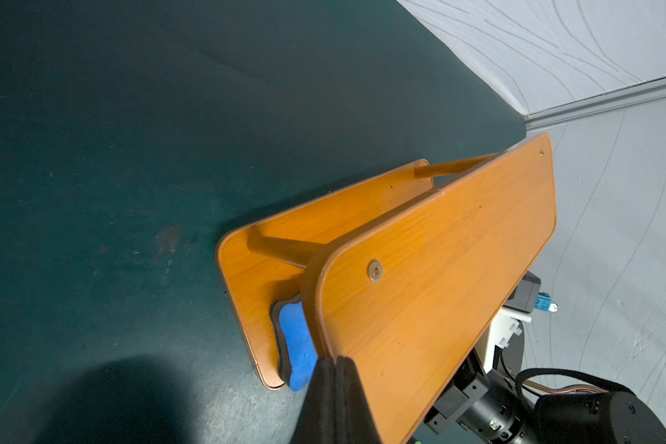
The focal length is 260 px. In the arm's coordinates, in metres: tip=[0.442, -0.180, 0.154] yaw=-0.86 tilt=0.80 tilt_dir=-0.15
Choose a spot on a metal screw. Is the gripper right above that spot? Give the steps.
Metal screw: at (375, 269)
Where the gripper would land: (227, 299)
Gap right in the image ≈ 0.012 m
Gap up in the image ≈ 0.035 m
Image right, in the arm's axes = (cos(yaw), sin(yaw)) = (cos(-0.86), sin(-0.86)) = (0.652, -0.758)
Image up, in the arm's axes = (-sin(yaw), cos(yaw)) = (0.758, 0.652)
Move = gap right × image right + gap up × image up = 0.012 × (0.652, -0.758) + 0.035 × (0.758, 0.652) = (0.034, 0.014) m
Target = tip + move = (0.442, -0.180) + (0.034, 0.014) = (0.476, -0.166) m
Length of the move = √(0.034² + 0.014²) = 0.037 m
Lined up (within 0.02 m)? 0.037 ≥ 0.02, so no
